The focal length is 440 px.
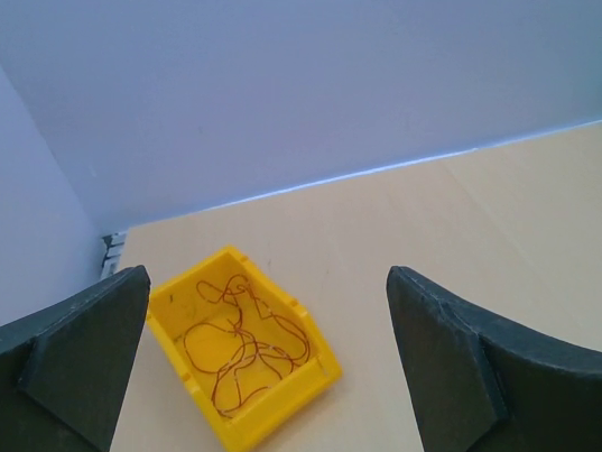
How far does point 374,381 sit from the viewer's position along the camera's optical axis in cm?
40.1

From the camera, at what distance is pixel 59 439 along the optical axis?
0.297 feet

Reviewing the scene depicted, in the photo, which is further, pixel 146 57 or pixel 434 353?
pixel 146 57

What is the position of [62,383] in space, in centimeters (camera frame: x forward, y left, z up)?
(9.1, 5.1, -3.4)

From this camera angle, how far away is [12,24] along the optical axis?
499 mm

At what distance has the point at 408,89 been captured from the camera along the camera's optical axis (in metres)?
0.62

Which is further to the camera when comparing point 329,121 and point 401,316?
point 329,121

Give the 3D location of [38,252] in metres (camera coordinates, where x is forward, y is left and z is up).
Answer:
(0.527, 0.325, -0.033)

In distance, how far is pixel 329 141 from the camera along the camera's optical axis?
65.9 cm

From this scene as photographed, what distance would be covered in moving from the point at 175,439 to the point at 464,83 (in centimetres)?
58.0

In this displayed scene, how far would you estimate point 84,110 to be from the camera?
0.57 m

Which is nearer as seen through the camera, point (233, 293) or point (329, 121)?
point (233, 293)

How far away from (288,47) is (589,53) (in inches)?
16.91

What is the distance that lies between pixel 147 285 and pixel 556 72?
2.267ft

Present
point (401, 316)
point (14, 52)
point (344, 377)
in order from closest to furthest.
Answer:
point (401, 316), point (344, 377), point (14, 52)

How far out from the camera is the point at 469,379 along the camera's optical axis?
0.09 meters

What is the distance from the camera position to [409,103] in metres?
0.64

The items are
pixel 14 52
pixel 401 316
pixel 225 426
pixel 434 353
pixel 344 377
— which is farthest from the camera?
pixel 14 52

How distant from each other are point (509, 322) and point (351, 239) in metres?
0.46

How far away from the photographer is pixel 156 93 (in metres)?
0.58

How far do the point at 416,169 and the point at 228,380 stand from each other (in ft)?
1.32

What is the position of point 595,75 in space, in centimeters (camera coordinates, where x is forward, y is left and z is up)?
(65.4, -43.2, 22.1)

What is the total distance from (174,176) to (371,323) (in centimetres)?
37.8
